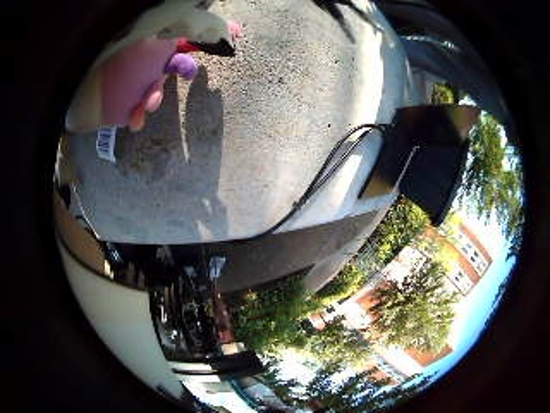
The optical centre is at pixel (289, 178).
How far does the dark rail at <336, 167> sit from the surface at <243, 283>, in m? A rough figure will do.
=> 1.6 metres.
Given 0.11 metres, is the dark rail at <336, 167> nearer the camera than that?
=> No.
Report the point-to-point distance between the surface at <305, 233> and the surface at <286, 205>. I need it in m. A rough figure will do.
=> 1.2 metres.
How long would a straight line from the surface at <337, 243> to the surface at <287, 265> be, in m? A rough figure will do.
=> 1.0 metres.
At what distance from the camera does the surface at <305, 233> appear, in m? A rough figure will do.
=> 1.3 metres.
How far is the surface at <337, 243> from where the picture was taken, in m? A rough figure will do.
=> 2.0 metres.
Can you tell how far the surface at <287, 265> is from the camera, in m? A rough figure will do.
=> 1.5 metres.
